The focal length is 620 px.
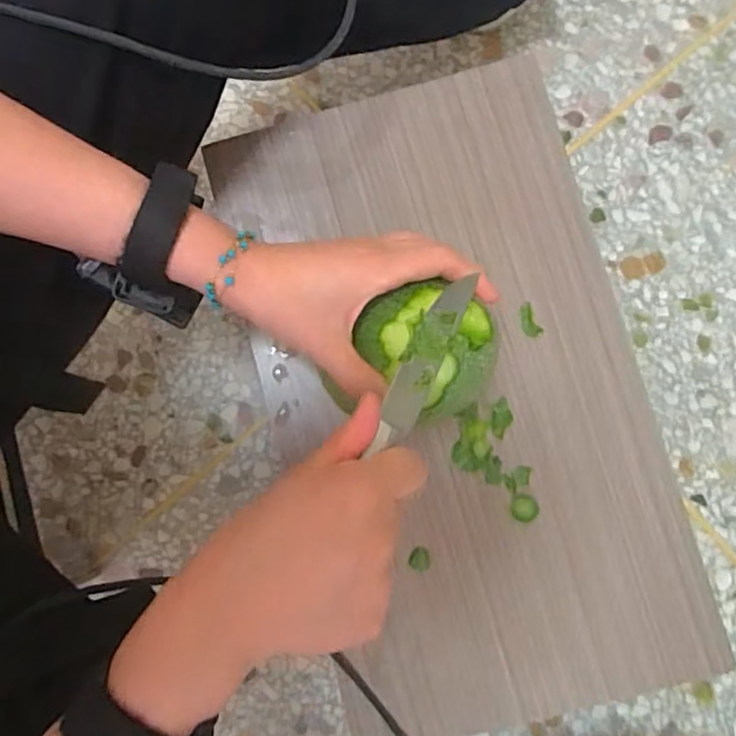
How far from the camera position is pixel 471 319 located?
0.33 m

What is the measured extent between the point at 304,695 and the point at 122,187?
1.626ft

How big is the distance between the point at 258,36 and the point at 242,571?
377 mm

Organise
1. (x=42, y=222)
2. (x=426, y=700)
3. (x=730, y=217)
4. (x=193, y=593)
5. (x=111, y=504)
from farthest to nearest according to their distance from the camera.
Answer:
(x=730, y=217), (x=111, y=504), (x=426, y=700), (x=42, y=222), (x=193, y=593)

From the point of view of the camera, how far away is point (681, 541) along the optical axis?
49.7cm

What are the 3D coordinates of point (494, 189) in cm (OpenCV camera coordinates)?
(9.8, -14.5, 50.7)

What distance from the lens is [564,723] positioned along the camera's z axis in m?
0.60

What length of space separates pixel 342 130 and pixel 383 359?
248mm

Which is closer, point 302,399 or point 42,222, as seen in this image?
point 42,222

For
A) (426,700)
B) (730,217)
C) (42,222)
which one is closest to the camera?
(42,222)

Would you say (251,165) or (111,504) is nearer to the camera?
(251,165)

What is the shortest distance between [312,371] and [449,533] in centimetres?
15.9

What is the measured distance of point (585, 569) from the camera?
1.569ft

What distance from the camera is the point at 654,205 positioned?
2.131 ft

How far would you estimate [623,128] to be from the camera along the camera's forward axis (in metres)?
0.66

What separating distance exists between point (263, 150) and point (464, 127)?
0.16 metres

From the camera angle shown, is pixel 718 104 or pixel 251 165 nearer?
pixel 251 165

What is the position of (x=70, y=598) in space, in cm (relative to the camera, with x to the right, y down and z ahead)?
(-17.3, 13.1, 34.0)

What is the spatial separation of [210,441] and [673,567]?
15.82 inches

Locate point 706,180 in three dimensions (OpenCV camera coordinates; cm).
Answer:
(33.4, -19.0, 65.7)

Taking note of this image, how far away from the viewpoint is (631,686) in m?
0.47

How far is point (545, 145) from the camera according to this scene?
0.51 m

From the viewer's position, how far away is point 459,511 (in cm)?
47.8
